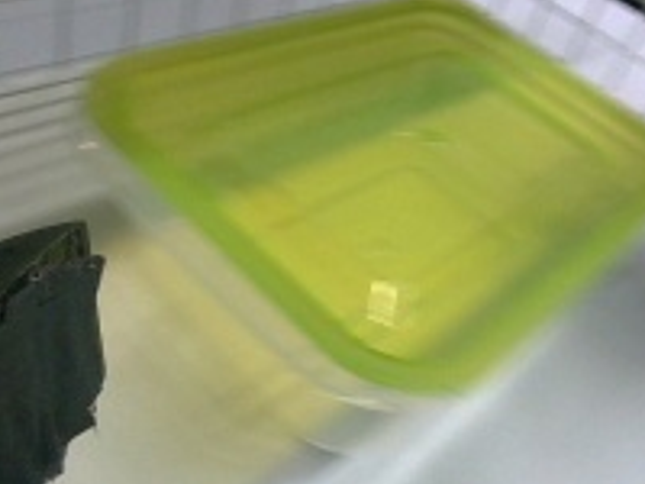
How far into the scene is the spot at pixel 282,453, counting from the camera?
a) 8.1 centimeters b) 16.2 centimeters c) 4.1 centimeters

b

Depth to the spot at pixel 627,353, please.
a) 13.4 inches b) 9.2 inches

b

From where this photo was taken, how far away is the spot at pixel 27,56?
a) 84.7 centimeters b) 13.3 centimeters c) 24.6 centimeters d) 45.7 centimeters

c

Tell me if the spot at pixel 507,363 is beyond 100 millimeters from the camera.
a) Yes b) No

a

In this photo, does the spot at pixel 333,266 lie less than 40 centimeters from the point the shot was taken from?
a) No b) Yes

b

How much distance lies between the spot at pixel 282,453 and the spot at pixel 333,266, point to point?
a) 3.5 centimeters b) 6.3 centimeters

b

